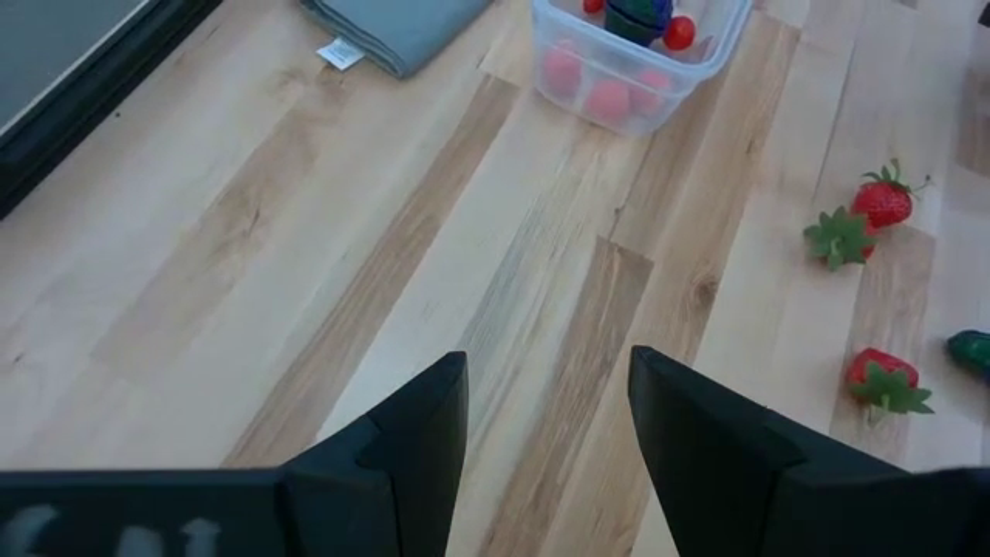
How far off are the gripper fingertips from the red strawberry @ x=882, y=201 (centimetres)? 33.4 cm
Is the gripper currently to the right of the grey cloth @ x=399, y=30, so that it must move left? yes
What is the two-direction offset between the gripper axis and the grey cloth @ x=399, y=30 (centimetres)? 8.1 cm left, 10.3 cm up
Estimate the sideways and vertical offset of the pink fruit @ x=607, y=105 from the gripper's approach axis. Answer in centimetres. 5.9 cm right, 5.3 cm up
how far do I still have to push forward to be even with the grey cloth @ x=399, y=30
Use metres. 0.290 m
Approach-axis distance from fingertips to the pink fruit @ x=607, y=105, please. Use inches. 9.9 in
